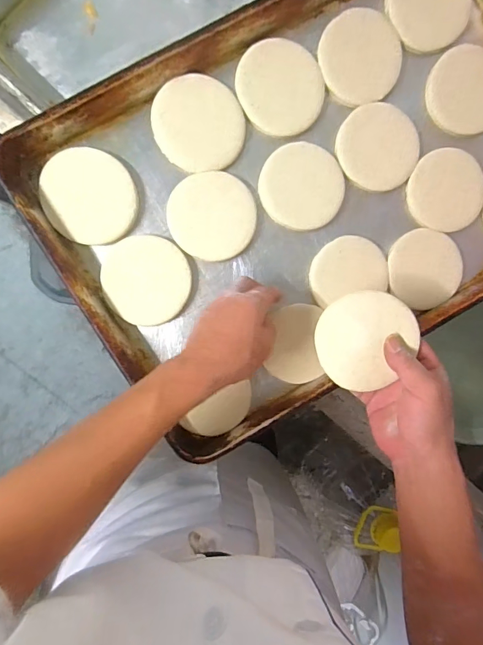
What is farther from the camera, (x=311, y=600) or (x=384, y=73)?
(x=384, y=73)

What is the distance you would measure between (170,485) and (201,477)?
0.161 ft

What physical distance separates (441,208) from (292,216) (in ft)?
0.633

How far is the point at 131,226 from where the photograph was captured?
0.506 meters

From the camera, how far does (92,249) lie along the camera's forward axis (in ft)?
1.664

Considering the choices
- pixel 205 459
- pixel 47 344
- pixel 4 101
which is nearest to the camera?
pixel 205 459

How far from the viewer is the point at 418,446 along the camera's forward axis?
36.4 cm

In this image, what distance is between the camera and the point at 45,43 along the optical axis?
0.556 m

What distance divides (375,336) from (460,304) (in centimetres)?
17.3

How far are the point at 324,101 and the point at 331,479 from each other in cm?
103.5

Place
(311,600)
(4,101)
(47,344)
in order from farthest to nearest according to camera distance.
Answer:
1. (47,344)
2. (4,101)
3. (311,600)

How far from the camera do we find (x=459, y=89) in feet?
1.704

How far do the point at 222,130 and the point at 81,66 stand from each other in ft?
0.682

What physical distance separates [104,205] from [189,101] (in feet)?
0.485

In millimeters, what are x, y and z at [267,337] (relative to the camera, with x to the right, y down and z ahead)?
(29, 18, 431)

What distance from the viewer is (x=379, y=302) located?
1.344 ft

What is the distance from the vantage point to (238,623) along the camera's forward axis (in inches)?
10.41

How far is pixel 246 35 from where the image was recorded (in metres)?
0.496

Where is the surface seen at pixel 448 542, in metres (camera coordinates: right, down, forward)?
(0.190, 0.202, 0.343)

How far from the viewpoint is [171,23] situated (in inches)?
22.47

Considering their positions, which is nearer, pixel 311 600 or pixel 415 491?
pixel 311 600

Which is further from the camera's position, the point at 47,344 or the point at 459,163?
the point at 47,344

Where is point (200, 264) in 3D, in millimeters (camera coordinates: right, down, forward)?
(-45, -66, 516)
